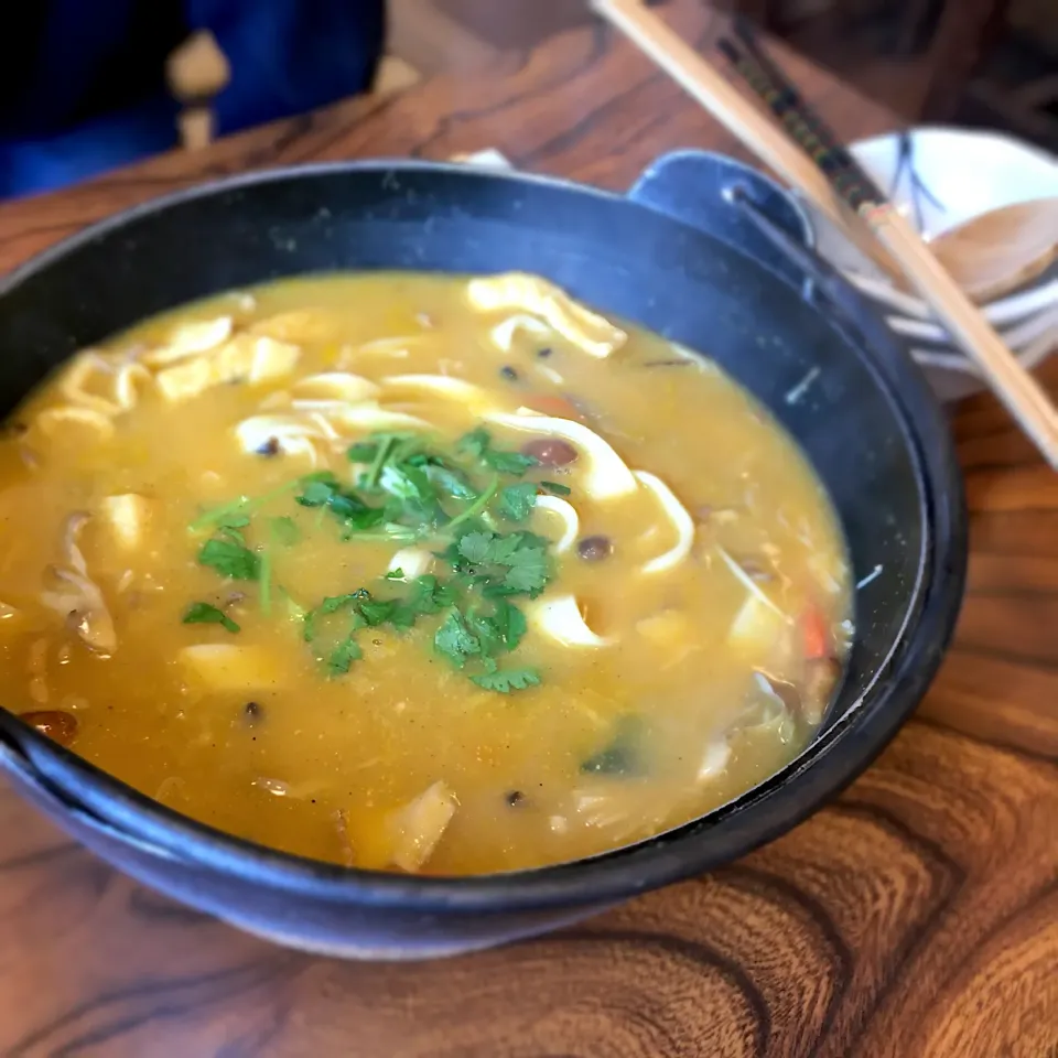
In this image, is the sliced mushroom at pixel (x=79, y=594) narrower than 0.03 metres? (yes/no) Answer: yes
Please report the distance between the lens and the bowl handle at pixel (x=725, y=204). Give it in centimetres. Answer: 43.6 centimetres
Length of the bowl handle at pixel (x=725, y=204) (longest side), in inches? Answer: 2.0 inches
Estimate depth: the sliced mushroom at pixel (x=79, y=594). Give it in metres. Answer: 0.402 metres
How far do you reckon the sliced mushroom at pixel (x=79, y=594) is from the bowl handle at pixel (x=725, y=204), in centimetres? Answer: 20.2 centimetres
